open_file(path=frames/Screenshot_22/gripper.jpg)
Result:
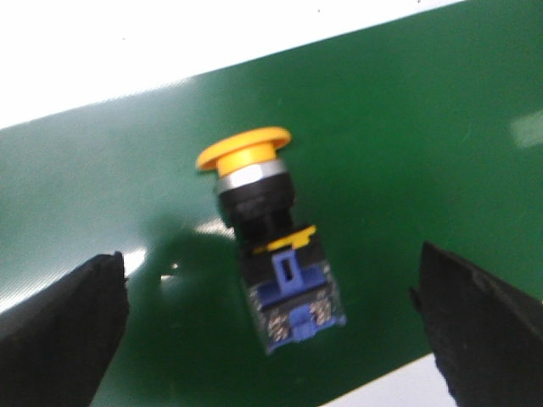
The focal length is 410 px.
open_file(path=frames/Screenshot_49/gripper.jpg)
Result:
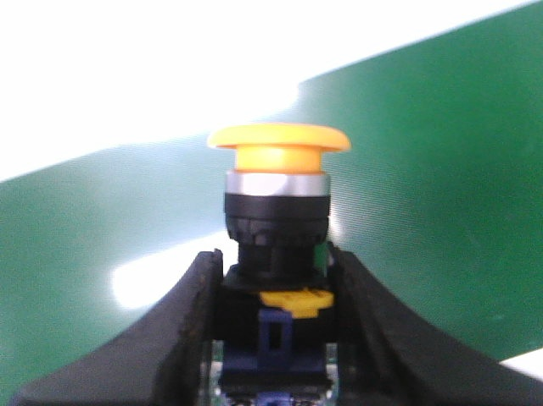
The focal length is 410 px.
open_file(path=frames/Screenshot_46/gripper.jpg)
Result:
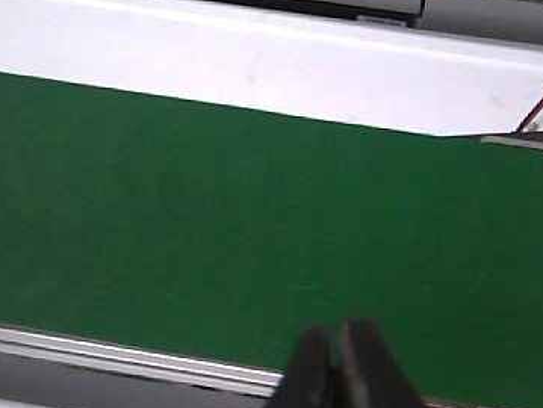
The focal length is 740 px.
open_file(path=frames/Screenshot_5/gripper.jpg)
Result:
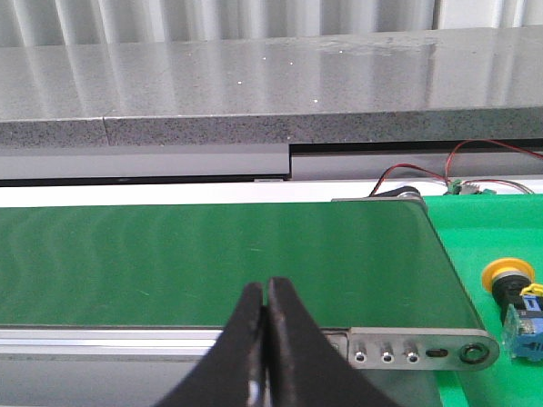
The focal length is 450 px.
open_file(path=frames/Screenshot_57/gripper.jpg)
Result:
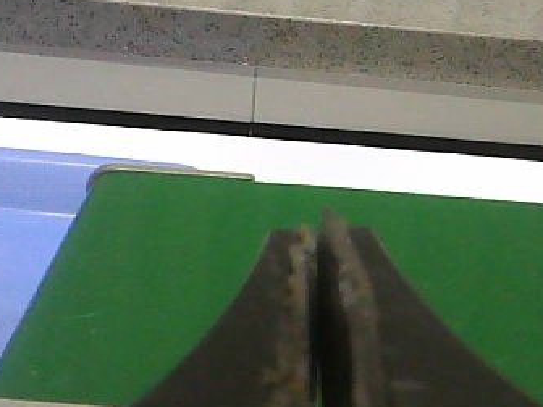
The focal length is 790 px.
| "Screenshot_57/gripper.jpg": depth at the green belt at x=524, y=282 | 34.5 cm. |
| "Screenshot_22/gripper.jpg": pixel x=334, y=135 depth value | 19.0 cm. |
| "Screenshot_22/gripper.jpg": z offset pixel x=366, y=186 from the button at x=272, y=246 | 4.2 cm. |
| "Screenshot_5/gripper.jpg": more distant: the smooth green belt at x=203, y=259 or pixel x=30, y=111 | Pixel x=30, y=111. |
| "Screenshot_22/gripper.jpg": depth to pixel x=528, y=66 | 21.0 cm. |
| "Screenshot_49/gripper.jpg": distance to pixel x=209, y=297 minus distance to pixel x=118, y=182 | -10.7 cm. |
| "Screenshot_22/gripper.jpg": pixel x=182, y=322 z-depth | 17.4 cm. |
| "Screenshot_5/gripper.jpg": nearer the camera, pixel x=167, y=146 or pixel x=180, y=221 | Pixel x=180, y=221. |
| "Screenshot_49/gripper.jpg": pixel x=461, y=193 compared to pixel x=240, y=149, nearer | Pixel x=240, y=149. |
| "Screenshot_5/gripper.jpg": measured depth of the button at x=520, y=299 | 33.1 cm. |
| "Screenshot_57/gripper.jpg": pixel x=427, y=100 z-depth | 56.9 cm. |
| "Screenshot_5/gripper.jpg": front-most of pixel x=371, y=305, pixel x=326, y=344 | Pixel x=326, y=344. |
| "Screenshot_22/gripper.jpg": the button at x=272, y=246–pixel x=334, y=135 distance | 6.8 cm. |
